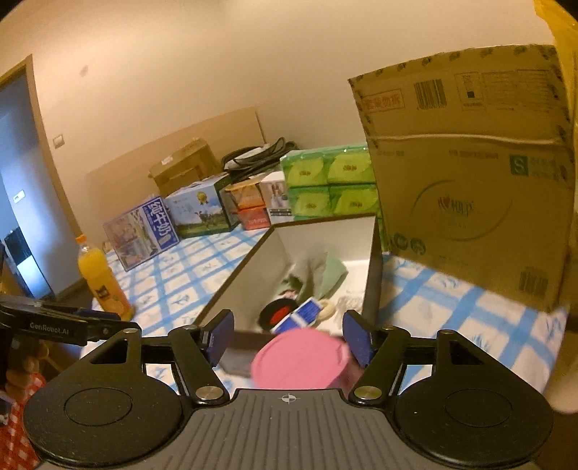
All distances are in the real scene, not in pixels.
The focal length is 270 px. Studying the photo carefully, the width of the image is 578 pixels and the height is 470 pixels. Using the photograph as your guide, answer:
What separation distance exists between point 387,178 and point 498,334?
1.176ft

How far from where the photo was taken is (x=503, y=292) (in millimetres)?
355

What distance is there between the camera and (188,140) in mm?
1699

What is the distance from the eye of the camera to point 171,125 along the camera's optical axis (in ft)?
5.383

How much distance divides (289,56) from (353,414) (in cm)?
167.7

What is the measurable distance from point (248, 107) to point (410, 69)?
5.909 feet

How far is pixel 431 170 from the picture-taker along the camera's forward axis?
1.294 ft

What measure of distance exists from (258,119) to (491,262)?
1950mm

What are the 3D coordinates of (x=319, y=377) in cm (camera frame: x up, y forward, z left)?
(-11.6, 22.6, -2.9)

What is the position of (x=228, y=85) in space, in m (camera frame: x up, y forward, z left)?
(1.247, 1.738, 0.453)

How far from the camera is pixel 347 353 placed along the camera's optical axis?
0.241 m

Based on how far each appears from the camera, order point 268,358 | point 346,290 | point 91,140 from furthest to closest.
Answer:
point 91,140 → point 346,290 → point 268,358

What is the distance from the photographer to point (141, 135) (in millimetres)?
1550

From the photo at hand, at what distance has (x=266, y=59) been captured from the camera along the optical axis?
1.436 m

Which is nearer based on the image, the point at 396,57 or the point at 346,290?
the point at 346,290

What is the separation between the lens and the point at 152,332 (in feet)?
1.906

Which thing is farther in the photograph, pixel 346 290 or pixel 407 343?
pixel 346 290

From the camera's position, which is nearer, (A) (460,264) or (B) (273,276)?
(A) (460,264)

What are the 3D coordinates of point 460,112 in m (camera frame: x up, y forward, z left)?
(0.198, 0.292, -0.246)

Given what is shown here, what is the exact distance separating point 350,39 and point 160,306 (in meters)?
1.272

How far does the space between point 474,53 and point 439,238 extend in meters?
0.334

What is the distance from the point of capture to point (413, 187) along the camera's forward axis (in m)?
0.452

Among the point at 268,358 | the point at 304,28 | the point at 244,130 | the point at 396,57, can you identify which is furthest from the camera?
the point at 244,130
